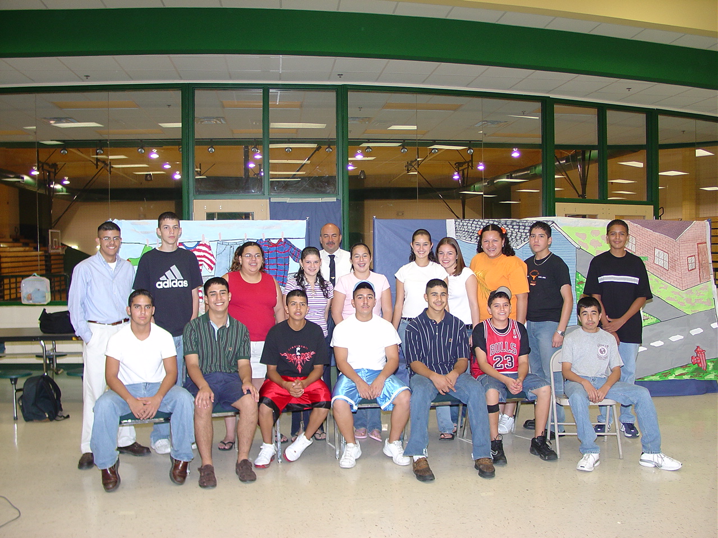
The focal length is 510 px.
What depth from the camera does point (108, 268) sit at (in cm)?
375

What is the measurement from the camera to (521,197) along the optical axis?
23.1 feet

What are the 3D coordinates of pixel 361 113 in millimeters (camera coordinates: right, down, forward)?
(32, -2003, 6625)

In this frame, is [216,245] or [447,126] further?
[447,126]

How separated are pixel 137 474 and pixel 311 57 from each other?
436 cm

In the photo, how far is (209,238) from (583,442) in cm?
353

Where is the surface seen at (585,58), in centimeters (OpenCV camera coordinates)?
(259, -241, 590)

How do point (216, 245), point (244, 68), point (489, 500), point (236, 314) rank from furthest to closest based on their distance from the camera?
1. point (244, 68)
2. point (216, 245)
3. point (236, 314)
4. point (489, 500)

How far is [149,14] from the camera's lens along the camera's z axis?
524cm

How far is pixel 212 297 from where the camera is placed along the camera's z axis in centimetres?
358

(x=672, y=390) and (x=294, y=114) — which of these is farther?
(x=294, y=114)

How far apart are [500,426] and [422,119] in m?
4.14

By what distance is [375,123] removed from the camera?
6.71 meters

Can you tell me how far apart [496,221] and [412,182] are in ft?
5.42

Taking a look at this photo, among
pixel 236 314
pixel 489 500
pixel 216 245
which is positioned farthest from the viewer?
pixel 216 245

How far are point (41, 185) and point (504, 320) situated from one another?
6.09 meters

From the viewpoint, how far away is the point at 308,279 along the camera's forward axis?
4219 mm

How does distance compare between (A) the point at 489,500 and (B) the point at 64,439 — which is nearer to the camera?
(A) the point at 489,500

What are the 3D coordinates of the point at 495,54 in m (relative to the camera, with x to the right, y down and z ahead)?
(1.51, -2.38, 5.69)

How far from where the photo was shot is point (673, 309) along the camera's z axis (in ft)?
17.9

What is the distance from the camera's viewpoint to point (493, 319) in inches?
150

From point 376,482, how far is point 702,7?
5.92 m

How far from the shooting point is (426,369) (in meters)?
3.74
